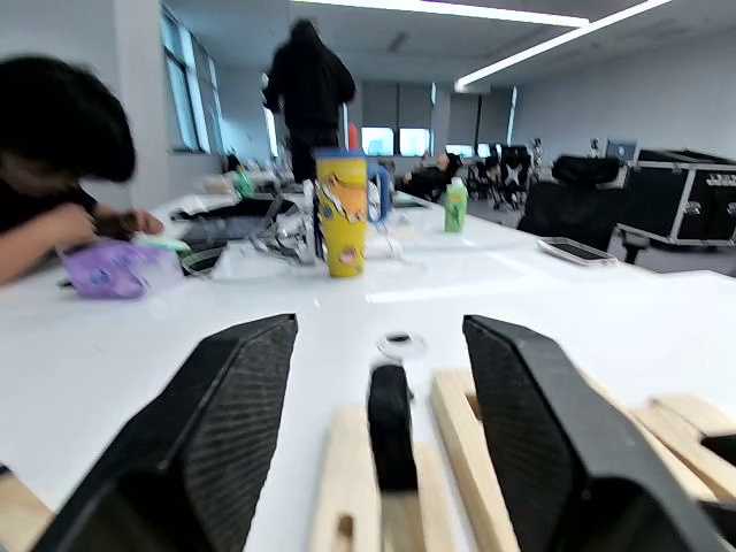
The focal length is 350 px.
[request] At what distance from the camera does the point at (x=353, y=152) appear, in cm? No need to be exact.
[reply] Roughly 56 cm.
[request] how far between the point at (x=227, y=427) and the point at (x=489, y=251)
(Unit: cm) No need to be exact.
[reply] About 81 cm, straight-line.
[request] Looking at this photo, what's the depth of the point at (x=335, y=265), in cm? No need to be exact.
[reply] Approximately 63 cm.
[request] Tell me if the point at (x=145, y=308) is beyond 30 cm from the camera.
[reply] yes
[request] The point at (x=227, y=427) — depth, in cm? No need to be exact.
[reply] 6 cm from the camera.
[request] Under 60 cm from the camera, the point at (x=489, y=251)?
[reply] no
